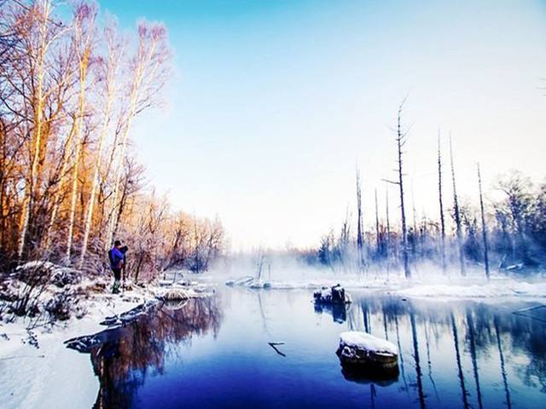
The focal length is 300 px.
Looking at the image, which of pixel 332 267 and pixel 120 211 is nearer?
pixel 120 211

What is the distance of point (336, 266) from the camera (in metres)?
45.3

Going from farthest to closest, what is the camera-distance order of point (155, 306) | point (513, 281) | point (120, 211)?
point (513, 281) → point (120, 211) → point (155, 306)

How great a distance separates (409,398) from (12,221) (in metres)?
9.95

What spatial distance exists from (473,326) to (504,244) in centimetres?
3583

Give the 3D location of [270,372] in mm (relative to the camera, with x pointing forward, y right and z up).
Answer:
(5773, -58, -3264)

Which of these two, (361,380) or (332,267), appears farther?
(332,267)

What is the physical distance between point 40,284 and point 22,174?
598 centimetres

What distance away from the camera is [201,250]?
56.3 meters

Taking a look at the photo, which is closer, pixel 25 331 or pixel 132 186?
pixel 25 331

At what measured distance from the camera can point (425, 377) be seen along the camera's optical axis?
5.38 meters

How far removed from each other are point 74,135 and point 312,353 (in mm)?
14341

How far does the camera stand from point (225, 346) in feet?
25.2

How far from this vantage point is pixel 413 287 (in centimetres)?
2020

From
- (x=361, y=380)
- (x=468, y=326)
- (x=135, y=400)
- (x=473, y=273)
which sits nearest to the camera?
(x=135, y=400)

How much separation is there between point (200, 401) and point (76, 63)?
49.0 feet

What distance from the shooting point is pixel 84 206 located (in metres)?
19.7

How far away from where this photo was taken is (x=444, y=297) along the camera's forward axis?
1678 cm

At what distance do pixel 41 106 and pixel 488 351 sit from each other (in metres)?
15.0

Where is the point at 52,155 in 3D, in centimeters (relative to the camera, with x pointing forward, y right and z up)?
(1476, -1092, 243)

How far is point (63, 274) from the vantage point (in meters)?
9.07

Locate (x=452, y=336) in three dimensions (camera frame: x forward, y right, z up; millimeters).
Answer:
(8203, 4943, -3628)

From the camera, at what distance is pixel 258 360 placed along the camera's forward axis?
658 centimetres
